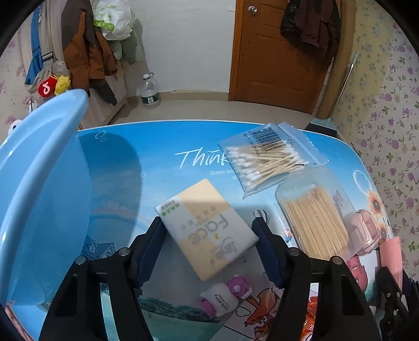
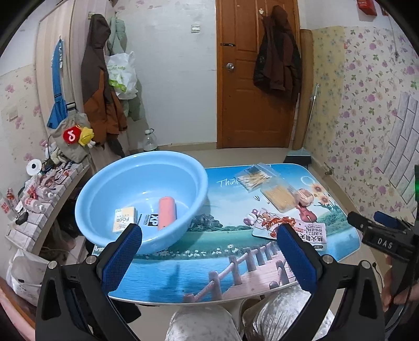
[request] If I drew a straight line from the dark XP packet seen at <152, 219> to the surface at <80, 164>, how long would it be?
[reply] 88.1 cm.
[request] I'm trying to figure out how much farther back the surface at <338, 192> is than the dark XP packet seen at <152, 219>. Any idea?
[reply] 77.4 cm.
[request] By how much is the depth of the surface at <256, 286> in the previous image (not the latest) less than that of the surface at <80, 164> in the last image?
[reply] 70.4 cm.
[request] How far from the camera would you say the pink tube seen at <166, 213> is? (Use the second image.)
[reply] 30.0 cm.
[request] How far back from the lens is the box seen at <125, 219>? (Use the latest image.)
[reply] 29.1 cm.
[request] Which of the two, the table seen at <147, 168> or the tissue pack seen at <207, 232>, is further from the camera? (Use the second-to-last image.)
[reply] The table.
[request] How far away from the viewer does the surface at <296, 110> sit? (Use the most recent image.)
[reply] 154.6 cm.
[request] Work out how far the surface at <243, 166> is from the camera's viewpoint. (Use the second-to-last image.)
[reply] 15.3 cm.
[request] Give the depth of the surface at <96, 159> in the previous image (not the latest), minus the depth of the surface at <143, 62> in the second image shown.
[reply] -98.6 cm.
